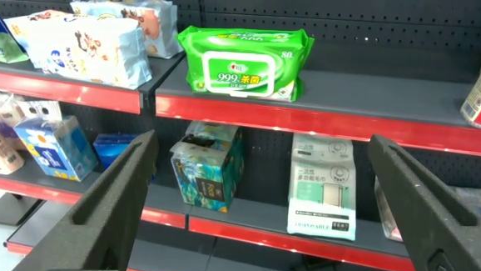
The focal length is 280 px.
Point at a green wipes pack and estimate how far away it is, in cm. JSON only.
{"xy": [245, 71], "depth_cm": 42.6}
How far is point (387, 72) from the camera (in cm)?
54.1
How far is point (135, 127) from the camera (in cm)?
90.6
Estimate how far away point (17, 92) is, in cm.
55.1
